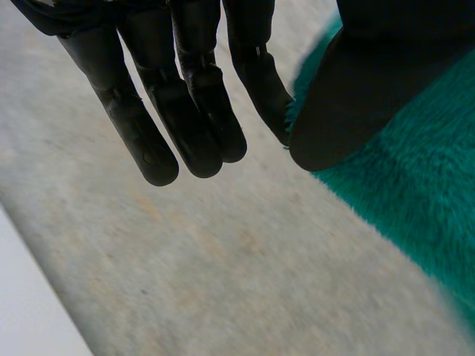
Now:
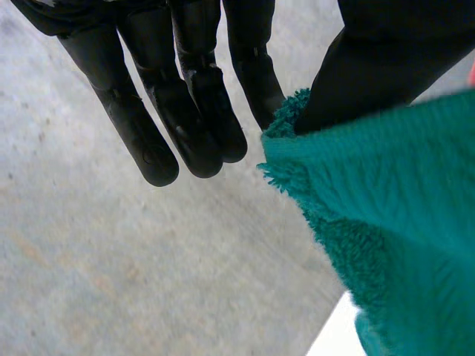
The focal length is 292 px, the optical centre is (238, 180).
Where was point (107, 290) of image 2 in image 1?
[218, 257]
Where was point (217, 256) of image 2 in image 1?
[354, 232]
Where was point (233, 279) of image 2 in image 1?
[377, 265]
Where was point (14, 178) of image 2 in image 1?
hidden
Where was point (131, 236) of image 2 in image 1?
[247, 197]
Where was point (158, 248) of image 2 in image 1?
[278, 215]
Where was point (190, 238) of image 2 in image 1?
[319, 205]
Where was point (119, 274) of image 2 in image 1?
[232, 240]
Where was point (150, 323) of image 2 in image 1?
[266, 305]
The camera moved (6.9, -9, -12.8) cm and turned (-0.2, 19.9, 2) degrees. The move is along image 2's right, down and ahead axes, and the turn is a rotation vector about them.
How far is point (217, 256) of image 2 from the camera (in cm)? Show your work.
Match in image 1: (354, 232)
Lens distortion: small
With the camera's turn undone = (354, 232) rotated by (0.2, -19.9, -2) degrees = (249, 225)
Parallax in x = 249 − 217 = 32 px
Pixels from centre = 249 − 238 = 11 px
Depth = (focal length × move right − pixels from centre × move ahead) ÷ parallax = (292 × 6.9 − 11 × (-12.8)) ÷ 32 = (2014.8 − (-140.8)) ÷ 32 = 2155.6 ÷ 32 = 67.4 cm
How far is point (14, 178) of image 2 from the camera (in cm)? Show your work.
Match in image 1: hidden, so can't triangulate
Estimated depth ≈ 61.6 cm
